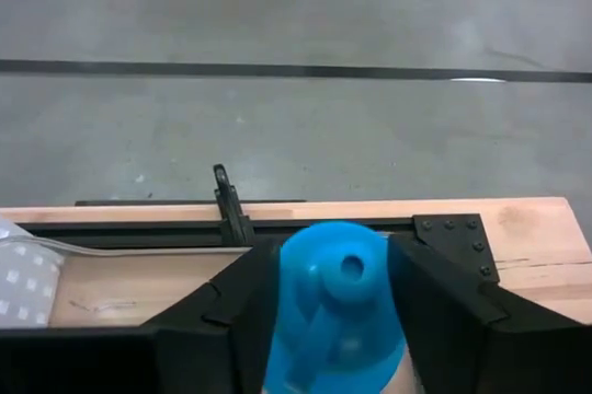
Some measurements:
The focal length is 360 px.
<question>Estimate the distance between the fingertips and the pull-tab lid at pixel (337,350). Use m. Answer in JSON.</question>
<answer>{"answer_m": 0.027}</answer>
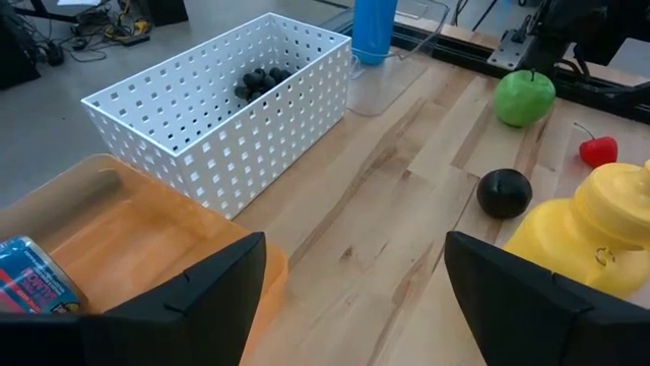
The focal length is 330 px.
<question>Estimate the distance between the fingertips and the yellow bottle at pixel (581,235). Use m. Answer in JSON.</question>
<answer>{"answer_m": 0.163}</answer>
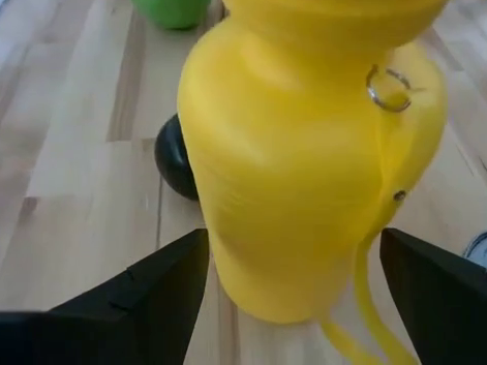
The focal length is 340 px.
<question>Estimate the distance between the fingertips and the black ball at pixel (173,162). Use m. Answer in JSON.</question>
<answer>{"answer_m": 0.104}</answer>
